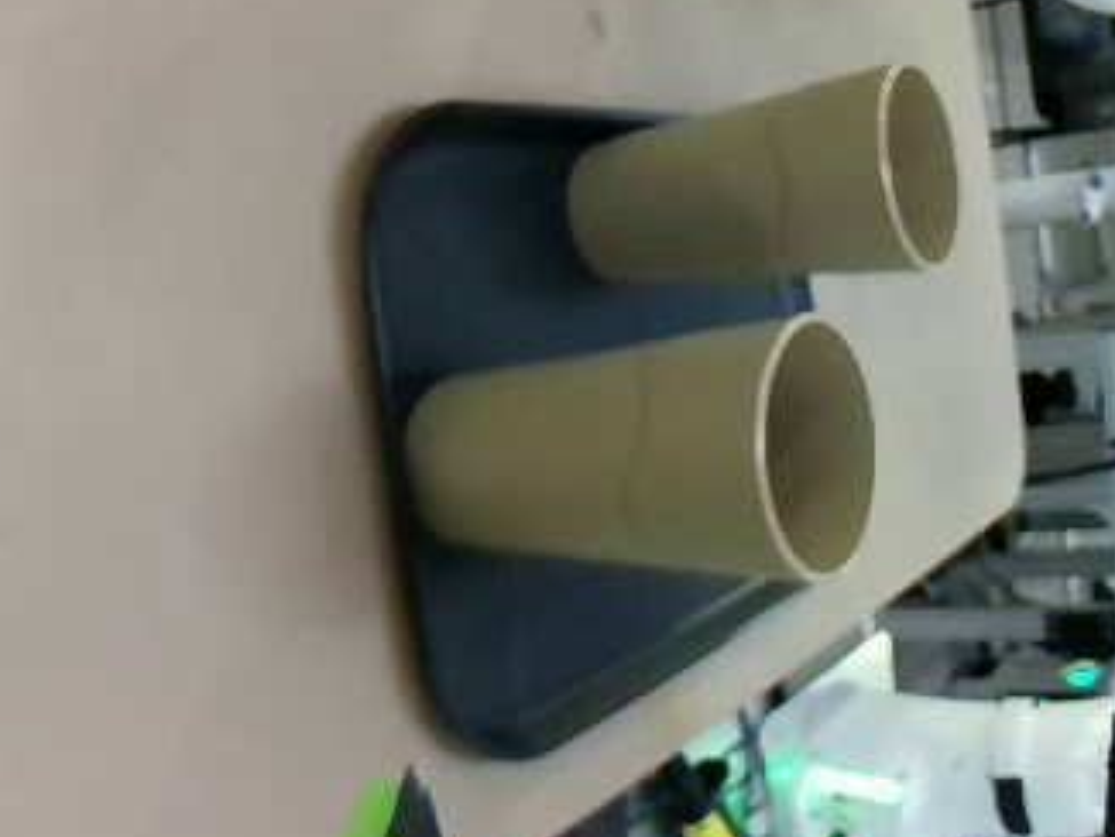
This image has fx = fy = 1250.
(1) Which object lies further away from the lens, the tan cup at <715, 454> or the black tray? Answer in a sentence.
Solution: The black tray is deeper.
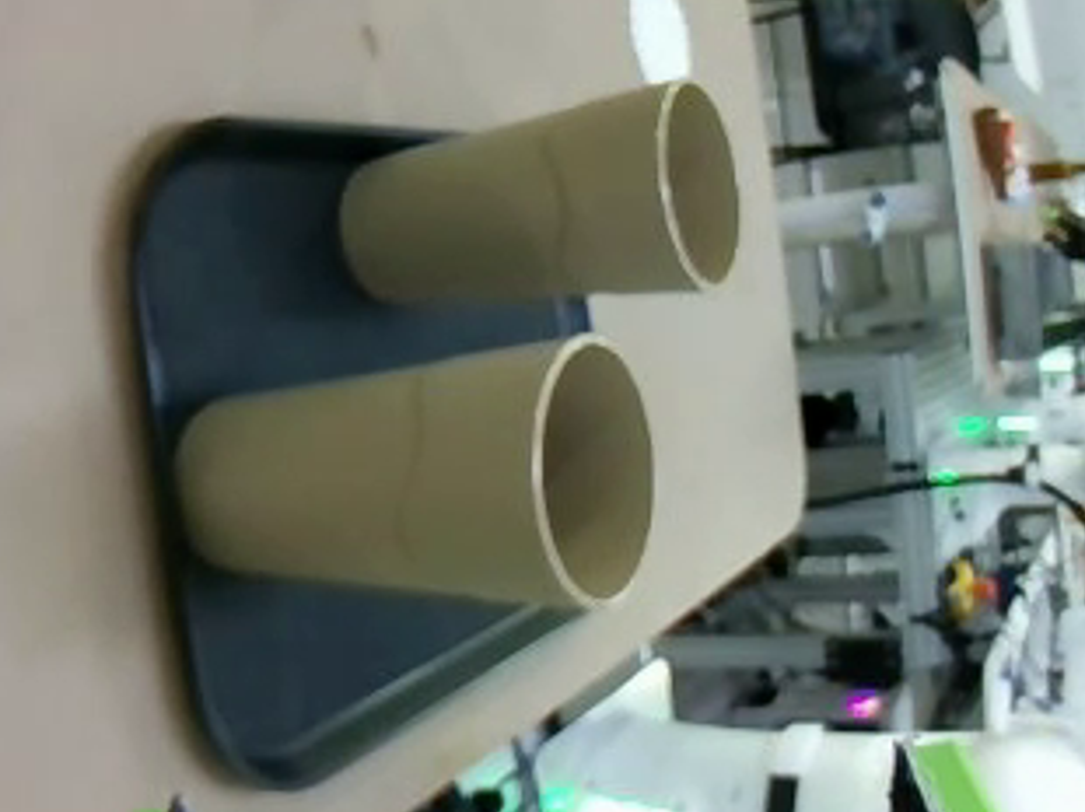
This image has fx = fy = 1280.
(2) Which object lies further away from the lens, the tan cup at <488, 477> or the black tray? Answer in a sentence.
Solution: The black tray is deeper.
